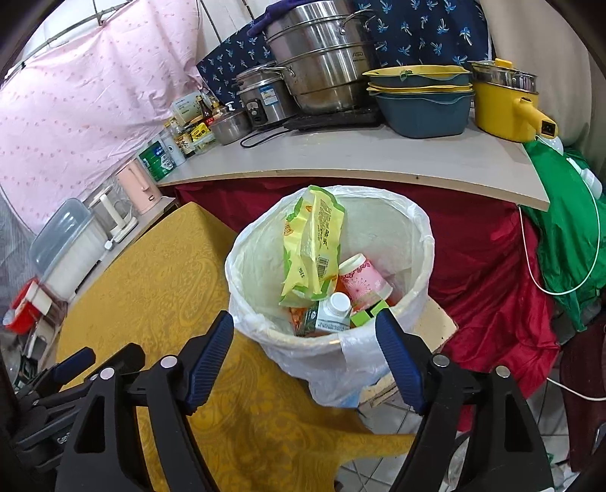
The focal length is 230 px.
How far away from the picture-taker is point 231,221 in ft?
2.921

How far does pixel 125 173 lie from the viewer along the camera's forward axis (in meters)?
0.745

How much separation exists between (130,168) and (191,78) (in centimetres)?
71.1

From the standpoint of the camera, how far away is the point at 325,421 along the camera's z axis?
21.7 centimetres

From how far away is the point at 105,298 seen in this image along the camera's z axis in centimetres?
42.4

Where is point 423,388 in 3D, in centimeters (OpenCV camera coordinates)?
(3.9, 4.4, 6.1)

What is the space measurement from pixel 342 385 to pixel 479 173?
1.102 feet

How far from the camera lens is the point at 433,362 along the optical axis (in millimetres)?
68

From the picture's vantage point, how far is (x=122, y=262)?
1.725 ft

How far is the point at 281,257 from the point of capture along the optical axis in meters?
0.372

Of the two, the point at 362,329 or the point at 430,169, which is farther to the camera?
the point at 430,169

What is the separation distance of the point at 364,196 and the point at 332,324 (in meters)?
0.186

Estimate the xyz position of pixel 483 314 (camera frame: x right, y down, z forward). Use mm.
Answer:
(483, 162, 482)

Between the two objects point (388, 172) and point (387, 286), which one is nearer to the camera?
point (388, 172)

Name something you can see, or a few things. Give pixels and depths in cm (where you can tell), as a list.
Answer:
- white-capped carton (330, 314): 28.2 cm
- yellow-green snack bag (313, 242): 28.1 cm
- pink paper cup (364, 282): 37.1 cm
- yellow pot (508, 106)
- curved grey counter (341, 155): 41.4 cm
- white-lined trash bin (394, 220): 30.6 cm

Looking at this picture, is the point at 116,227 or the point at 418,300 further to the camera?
the point at 116,227

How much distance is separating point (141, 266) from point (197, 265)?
21.7 cm

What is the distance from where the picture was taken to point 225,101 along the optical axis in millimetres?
1132
